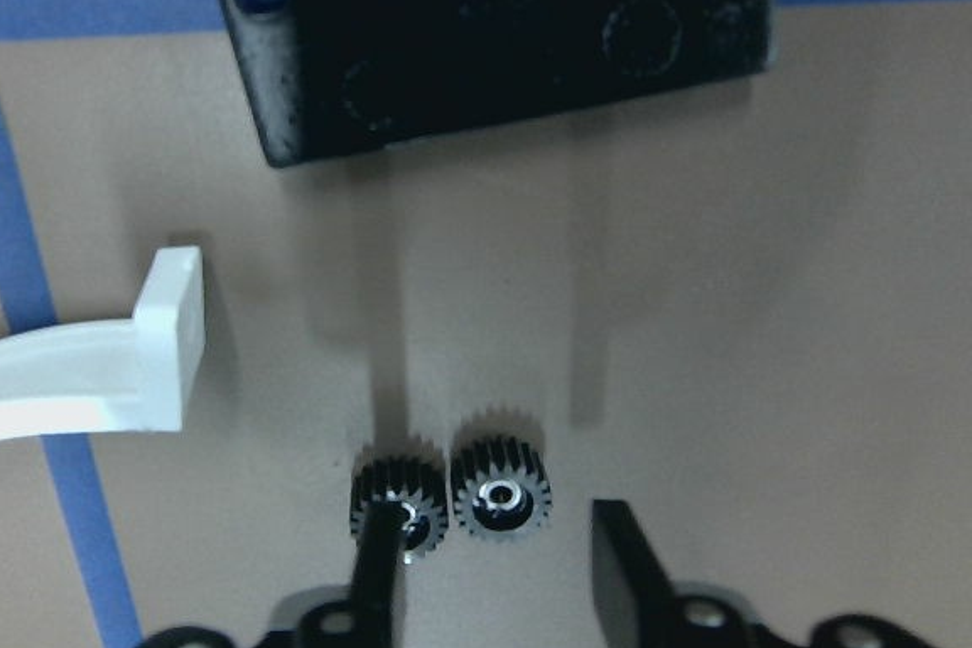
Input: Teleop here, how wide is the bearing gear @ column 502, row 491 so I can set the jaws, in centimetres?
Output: 2.1 cm
